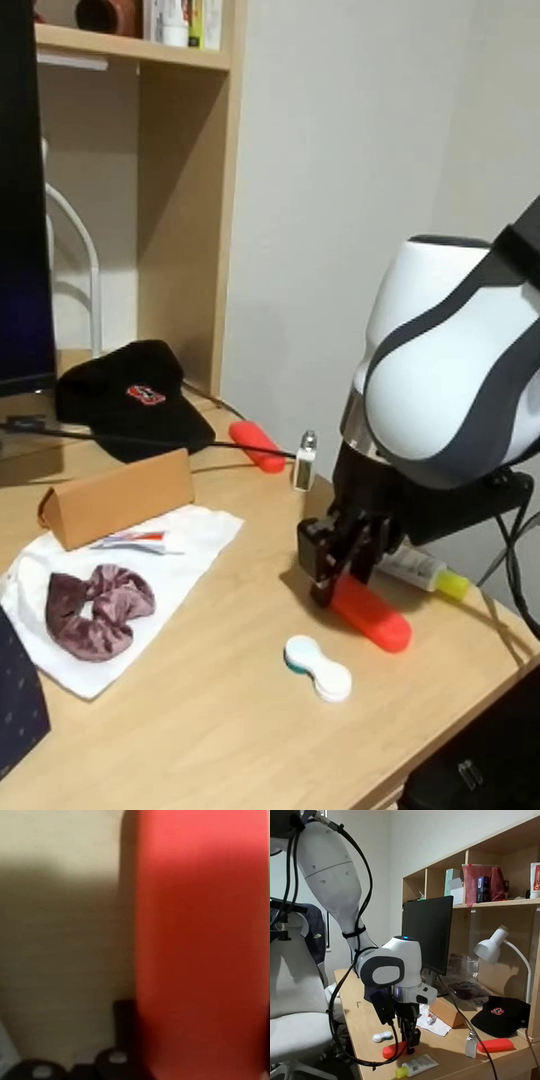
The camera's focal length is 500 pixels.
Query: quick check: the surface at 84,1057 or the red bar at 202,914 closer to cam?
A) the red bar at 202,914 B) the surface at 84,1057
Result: A
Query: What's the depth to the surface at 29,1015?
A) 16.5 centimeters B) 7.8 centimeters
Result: A
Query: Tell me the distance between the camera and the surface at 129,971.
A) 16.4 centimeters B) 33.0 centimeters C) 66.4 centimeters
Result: A
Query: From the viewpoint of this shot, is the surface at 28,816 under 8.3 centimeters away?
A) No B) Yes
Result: A
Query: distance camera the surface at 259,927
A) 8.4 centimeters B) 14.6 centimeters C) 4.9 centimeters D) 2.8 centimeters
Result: B
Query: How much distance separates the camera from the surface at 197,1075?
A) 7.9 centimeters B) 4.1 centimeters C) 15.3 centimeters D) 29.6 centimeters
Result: C
